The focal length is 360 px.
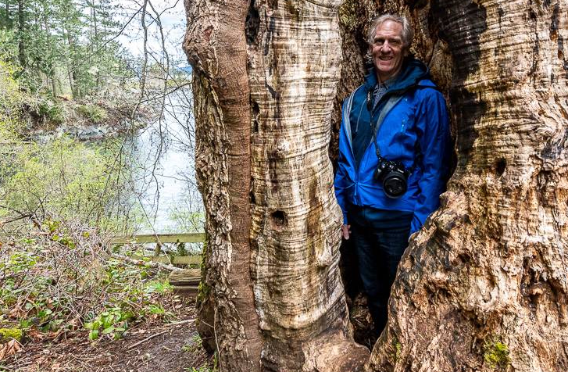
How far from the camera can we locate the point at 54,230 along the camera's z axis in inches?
175

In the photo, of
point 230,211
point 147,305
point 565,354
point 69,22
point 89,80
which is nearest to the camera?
point 565,354

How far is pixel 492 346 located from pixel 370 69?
186 centimetres

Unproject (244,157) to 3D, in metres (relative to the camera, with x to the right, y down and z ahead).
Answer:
(-0.21, -0.17, 1.98)

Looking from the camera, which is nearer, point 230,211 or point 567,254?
point 567,254

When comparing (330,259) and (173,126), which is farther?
(173,126)

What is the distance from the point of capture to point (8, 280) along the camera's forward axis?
13.3ft

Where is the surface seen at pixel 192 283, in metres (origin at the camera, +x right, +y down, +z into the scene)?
(-1.08, 1.14, 4.48)

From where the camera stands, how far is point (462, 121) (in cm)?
174

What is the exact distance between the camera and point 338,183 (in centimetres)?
243

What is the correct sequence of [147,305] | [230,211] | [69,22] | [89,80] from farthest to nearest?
1. [89,80]
2. [69,22]
3. [147,305]
4. [230,211]

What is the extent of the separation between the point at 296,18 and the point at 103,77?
12.6 ft

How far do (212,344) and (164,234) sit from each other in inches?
167

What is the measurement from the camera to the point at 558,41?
58.4 inches

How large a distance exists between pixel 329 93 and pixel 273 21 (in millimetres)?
484

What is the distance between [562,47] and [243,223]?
179 centimetres

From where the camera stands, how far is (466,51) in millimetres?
1662

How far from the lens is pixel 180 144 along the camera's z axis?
432 cm

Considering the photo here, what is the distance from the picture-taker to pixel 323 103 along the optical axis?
6.44 ft

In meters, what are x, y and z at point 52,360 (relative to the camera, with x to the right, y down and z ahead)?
(-2.02, 1.52, 3.41)

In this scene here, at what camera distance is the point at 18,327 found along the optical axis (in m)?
3.67

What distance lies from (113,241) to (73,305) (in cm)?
194

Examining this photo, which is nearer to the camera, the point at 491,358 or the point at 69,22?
the point at 491,358
